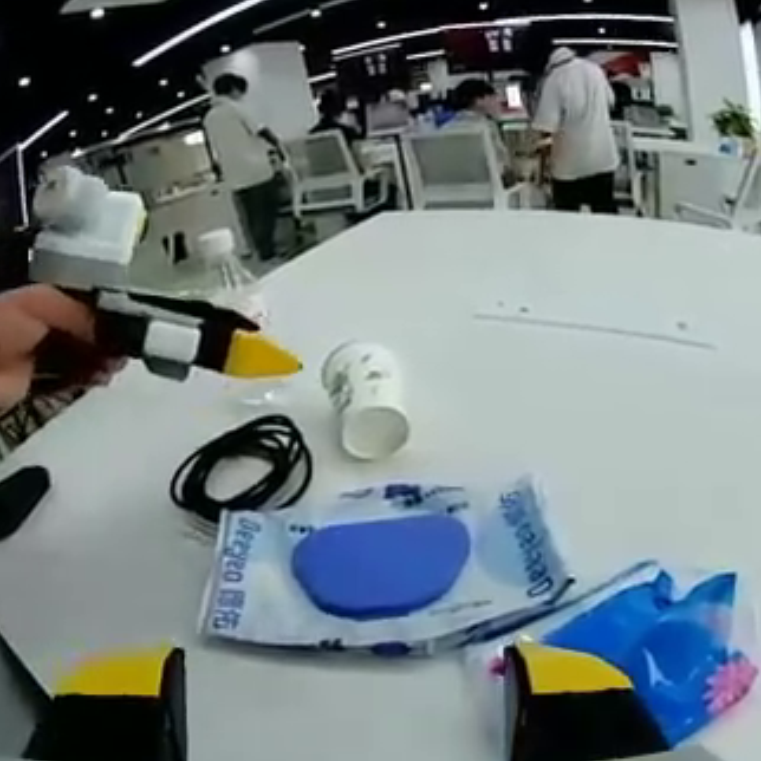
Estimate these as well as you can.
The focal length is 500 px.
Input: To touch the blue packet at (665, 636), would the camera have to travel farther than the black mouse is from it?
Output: no
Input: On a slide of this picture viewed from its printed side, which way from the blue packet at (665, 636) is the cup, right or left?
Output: left
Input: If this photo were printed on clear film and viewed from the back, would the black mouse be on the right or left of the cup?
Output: right
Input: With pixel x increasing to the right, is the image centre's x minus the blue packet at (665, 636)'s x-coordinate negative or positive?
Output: negative
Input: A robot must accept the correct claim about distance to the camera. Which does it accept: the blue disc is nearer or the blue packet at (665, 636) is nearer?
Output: the blue packet is nearer
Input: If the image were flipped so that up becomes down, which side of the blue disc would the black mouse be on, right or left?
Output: left
